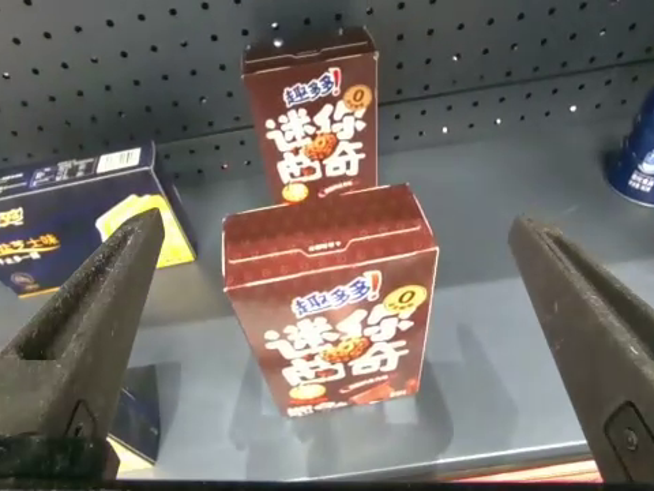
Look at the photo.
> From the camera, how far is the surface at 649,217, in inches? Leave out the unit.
15.1
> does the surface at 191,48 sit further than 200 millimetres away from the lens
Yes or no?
Yes
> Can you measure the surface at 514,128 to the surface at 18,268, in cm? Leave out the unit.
46.1
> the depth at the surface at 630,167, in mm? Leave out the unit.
380
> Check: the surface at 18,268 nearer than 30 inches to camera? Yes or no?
Yes
